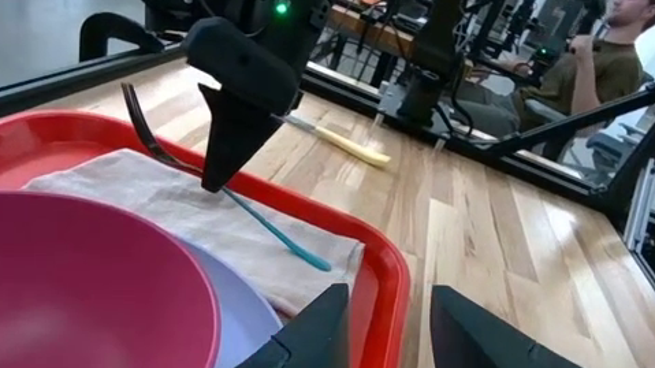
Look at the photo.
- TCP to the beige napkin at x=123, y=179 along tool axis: 26.3 cm
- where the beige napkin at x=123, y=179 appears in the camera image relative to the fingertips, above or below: above
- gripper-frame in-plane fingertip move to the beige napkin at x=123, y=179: 20.5 cm left / 3.0 cm down
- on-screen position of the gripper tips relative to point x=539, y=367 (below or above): above
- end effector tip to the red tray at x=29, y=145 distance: 39.2 cm
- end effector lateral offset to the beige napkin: 20.5 cm left
